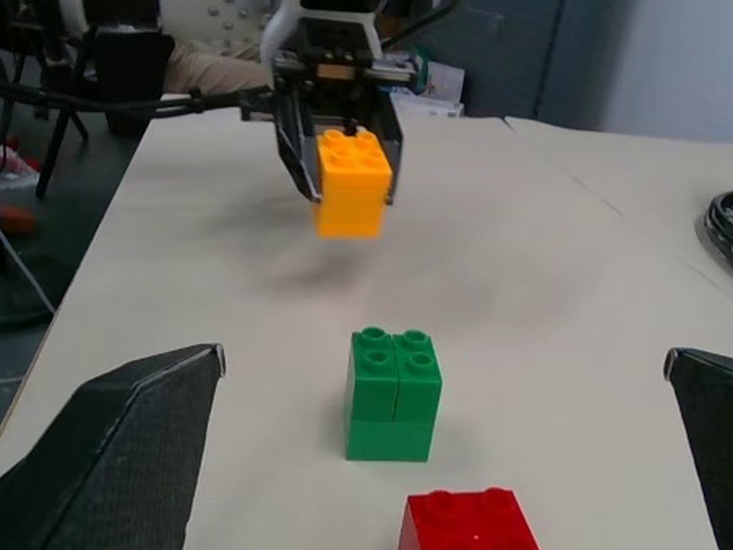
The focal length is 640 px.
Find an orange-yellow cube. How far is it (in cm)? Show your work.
Location: (355, 166)
Edges: (351, 236), (356, 136)
Size in pixels = sqrt((356 - 351)**2 + (236 - 136)**2) = 100 px
Physical size ~ 5.0 cm
Depth = focal length * physical size / size in pixels = 640 * 5.0 / 100 = 32.0 cm
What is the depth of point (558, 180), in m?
0.60
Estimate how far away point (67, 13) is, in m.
0.34
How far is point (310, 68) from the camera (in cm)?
31.6
